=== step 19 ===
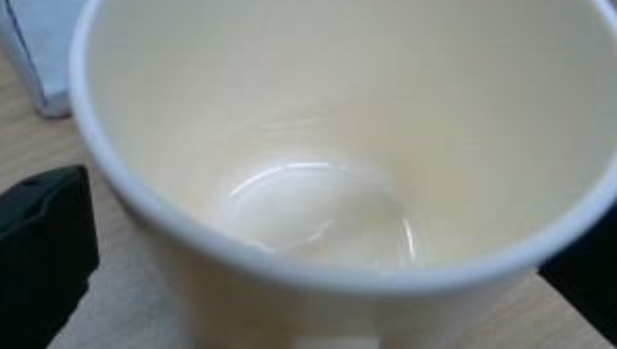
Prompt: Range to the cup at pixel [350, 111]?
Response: 5.2 inches

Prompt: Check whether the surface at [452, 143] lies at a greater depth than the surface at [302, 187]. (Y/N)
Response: N

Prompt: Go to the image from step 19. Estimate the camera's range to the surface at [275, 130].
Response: 5.4 inches

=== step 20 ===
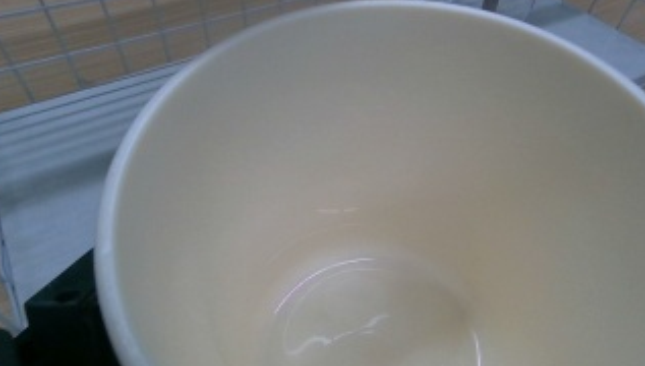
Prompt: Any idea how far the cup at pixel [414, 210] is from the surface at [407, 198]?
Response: 0.2 inches

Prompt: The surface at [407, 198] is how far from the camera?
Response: 5.0 inches

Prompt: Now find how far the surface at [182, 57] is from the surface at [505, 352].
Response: 10.5 inches

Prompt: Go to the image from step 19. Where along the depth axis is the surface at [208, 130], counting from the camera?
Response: 4.5 inches

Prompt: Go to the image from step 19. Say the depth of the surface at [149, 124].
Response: 3.6 inches

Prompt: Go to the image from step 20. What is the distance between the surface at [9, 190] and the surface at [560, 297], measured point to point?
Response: 8.8 inches

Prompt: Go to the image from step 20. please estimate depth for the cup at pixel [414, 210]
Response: 5.0 inches

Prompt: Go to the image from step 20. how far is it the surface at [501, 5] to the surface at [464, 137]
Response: 8.1 inches

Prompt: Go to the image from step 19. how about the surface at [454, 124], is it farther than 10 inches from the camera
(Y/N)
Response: N

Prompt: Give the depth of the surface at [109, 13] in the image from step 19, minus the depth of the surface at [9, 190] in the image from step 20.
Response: -5.1 inches

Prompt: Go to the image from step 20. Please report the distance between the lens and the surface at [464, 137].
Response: 4.2 inches

